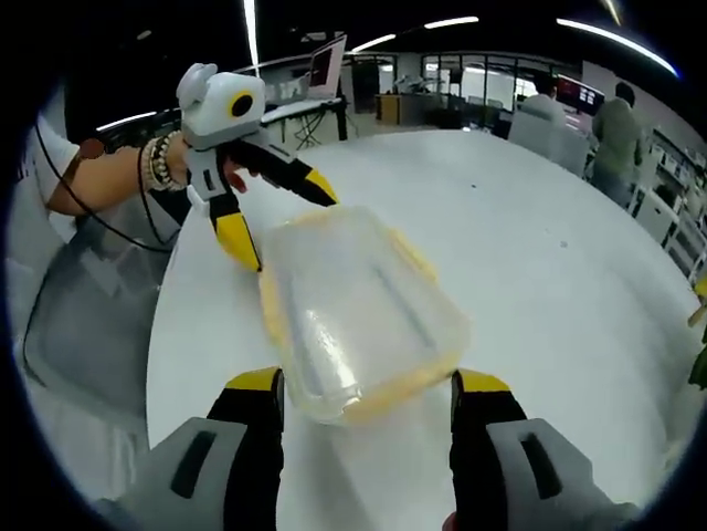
Q: Give me the range from the camera to the point at 323,237.
(a) 20.6 cm (b) 30.0 cm
A: (a) 20.6 cm
Q: What is the depth value of the point at 302,228?
(a) 11.5 cm (b) 21.5 cm
A: (b) 21.5 cm
Q: Which is closer: the point at 180,271, the point at 371,80?
(a) the point at 180,271 (b) the point at 371,80
A: (a) the point at 180,271
Q: depth from camera for the point at 188,383
(a) 6.4 cm (b) 10.3 cm (c) 27.3 cm (d) 16.8 cm
A: (d) 16.8 cm
Q: Say which is nearer to the lens: the point at 415,238 or the point at 252,316.
(a) the point at 252,316 (b) the point at 415,238
A: (a) the point at 252,316
Q: Please give distance of the point at 252,316 from the point at 188,383.
(a) 17.7 cm (b) 6.4 cm (c) 10.6 cm
A: (c) 10.6 cm
Q: Let me check the distance from the point at 415,238 to the point at 371,80.
(a) 599.1 cm (b) 314.3 cm
A: (a) 599.1 cm
